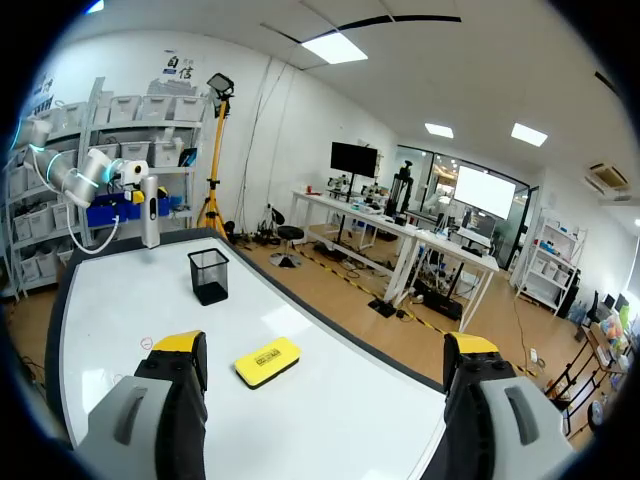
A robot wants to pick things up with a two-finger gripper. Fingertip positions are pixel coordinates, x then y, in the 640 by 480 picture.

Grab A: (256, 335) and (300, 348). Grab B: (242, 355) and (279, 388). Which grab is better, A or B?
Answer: B

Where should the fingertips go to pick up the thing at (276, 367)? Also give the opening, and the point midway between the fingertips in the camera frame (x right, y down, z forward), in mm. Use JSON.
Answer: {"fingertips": [[243, 355], [287, 381]], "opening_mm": 89, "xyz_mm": [-98, 200, 289]}

